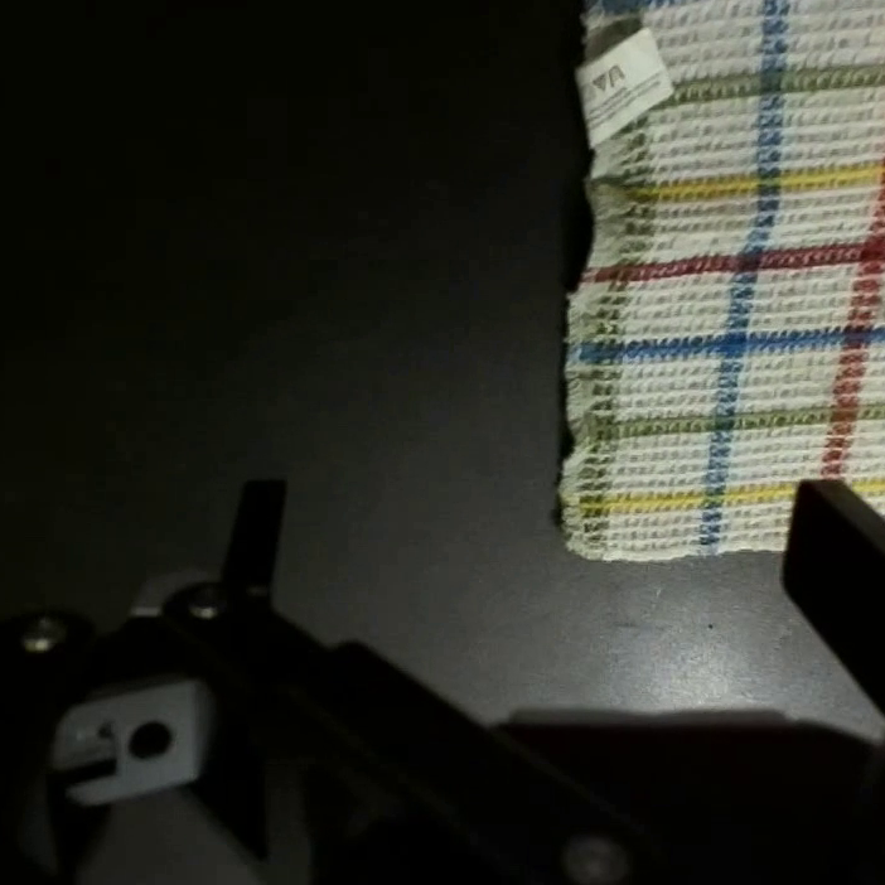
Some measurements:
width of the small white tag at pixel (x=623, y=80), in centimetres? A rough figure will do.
It measures about 3 cm.
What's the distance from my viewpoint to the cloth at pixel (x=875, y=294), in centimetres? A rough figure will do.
It's roughly 30 cm from the lens.
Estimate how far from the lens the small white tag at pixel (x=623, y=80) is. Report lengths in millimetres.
It's 270 mm away.
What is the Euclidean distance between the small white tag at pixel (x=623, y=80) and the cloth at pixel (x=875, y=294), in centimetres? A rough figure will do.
I get 11 cm.
